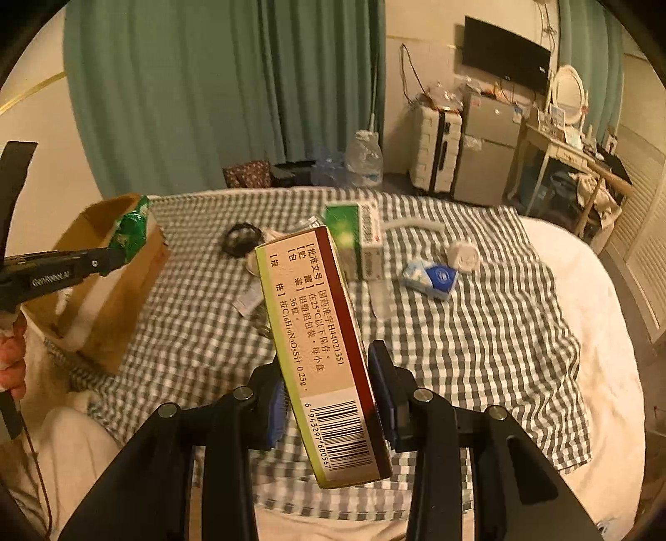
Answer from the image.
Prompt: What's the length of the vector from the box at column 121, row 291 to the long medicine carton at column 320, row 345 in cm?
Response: 37.6

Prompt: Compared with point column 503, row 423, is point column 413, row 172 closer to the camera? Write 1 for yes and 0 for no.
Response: 0

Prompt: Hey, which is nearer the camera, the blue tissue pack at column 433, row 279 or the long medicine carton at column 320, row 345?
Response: long medicine carton

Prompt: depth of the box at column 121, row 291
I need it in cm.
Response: 29.0

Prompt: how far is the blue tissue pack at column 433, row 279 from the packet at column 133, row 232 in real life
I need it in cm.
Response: 35.8

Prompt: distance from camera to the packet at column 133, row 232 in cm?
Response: 18.2

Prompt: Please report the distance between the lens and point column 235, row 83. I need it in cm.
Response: 123.1

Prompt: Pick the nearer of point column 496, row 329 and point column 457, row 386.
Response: point column 457, row 386

